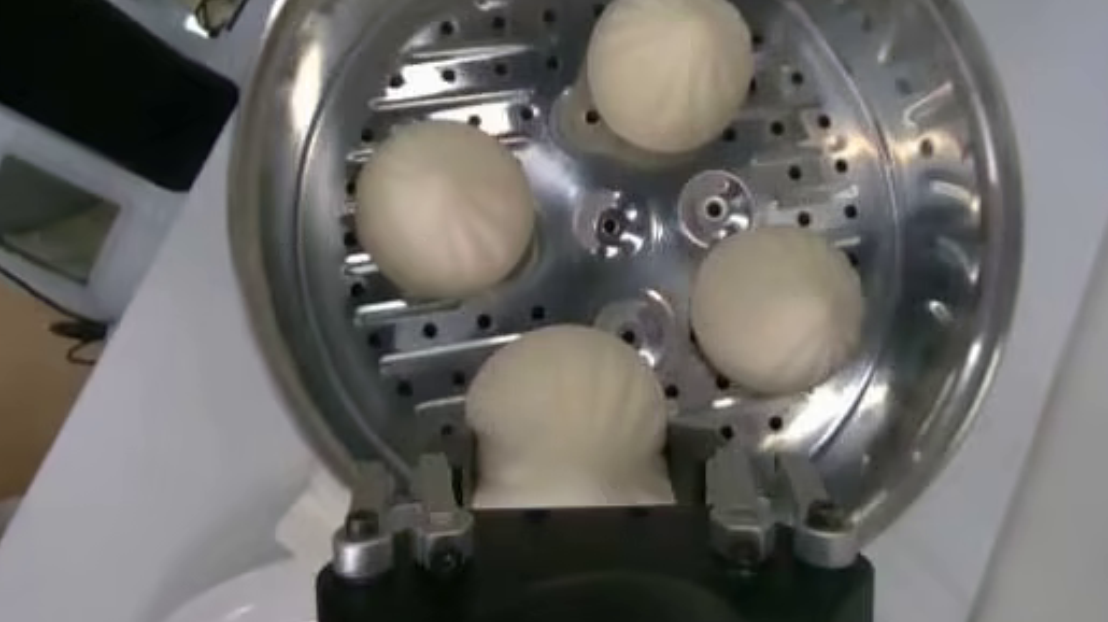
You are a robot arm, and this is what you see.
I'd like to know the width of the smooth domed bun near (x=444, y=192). Approx. 7.0 cm
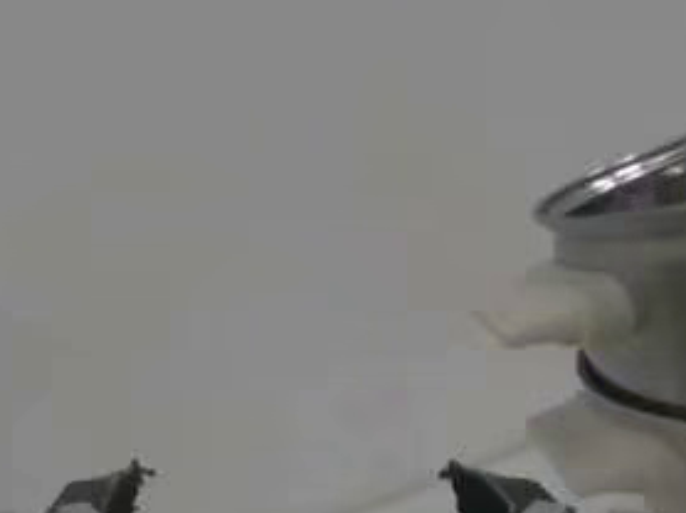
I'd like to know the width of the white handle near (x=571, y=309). Approx. 4.7 cm
